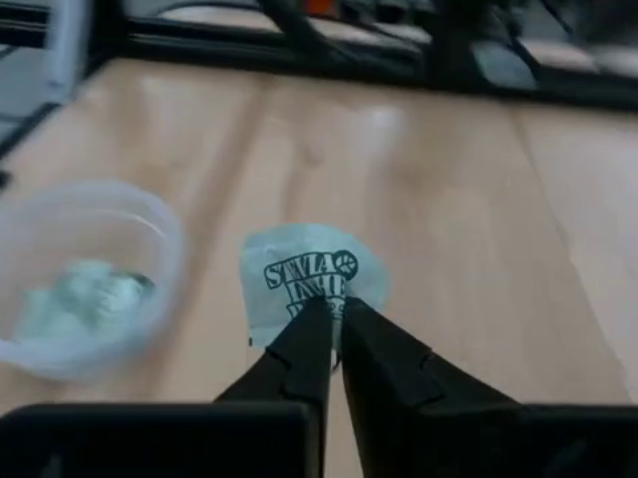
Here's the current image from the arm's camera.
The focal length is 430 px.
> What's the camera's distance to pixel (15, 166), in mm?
318 mm
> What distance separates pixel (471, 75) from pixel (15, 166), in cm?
43.3 cm
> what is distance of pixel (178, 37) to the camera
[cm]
48.0 cm
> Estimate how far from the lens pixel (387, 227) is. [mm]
307 mm
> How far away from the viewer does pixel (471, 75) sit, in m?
0.455 m
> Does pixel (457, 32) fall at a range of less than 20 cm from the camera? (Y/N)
N
